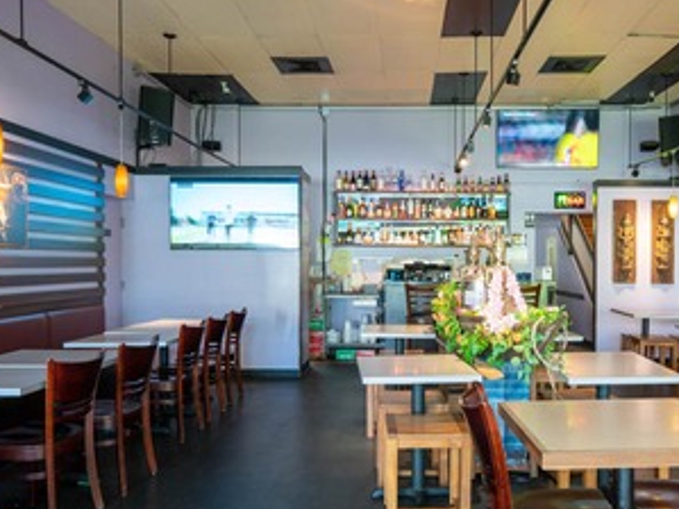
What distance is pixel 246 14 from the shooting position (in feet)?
22.8

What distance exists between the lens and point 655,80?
29.3 feet

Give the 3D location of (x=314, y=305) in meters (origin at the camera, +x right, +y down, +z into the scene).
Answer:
(-0.32, 0.78, 10.33)

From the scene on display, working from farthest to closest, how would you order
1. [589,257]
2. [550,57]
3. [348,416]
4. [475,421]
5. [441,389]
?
1. [589,257]
2. [550,57]
3. [348,416]
4. [441,389]
5. [475,421]

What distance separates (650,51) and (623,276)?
332cm

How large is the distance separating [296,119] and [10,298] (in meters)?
5.50

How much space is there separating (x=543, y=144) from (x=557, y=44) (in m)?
2.88

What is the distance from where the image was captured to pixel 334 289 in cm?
1052

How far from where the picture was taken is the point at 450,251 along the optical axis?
10.3m

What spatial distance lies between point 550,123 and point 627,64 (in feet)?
6.89

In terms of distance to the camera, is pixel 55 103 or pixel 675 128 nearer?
pixel 55 103

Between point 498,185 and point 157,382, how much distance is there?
243 inches

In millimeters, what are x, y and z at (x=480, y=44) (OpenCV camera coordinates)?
(1606, -2329, 7545)

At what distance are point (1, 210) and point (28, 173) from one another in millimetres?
623

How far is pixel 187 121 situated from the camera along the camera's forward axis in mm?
10500

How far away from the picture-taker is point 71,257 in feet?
24.6

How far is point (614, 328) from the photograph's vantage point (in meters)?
9.57

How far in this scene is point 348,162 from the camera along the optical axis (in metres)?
10.6

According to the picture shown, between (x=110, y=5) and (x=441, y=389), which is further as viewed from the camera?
(x=110, y=5)

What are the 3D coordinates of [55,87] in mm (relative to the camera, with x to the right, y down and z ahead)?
(-2809, -1672, 7248)

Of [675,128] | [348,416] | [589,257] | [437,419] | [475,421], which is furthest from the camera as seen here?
[589,257]

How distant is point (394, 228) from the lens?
1035 centimetres

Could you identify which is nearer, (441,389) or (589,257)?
(441,389)
